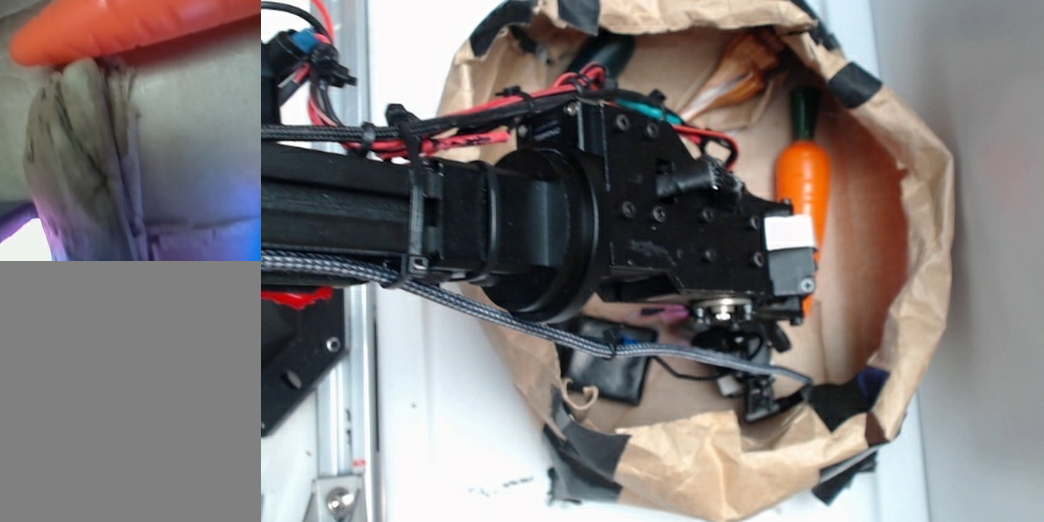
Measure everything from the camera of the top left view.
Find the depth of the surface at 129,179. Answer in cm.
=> The surface at 129,179 has a depth from the camera of 6.5 cm.
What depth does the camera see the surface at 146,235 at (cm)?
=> Seen from the camera, the surface at 146,235 lies at a depth of 6.6 cm.
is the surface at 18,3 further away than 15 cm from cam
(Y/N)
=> N
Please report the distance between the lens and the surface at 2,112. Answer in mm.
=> The estimated depth of the surface at 2,112 from the camera is 72 mm.
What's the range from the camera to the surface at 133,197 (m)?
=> The distance from the camera to the surface at 133,197 is 0.065 m.
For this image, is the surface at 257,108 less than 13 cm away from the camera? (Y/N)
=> Y
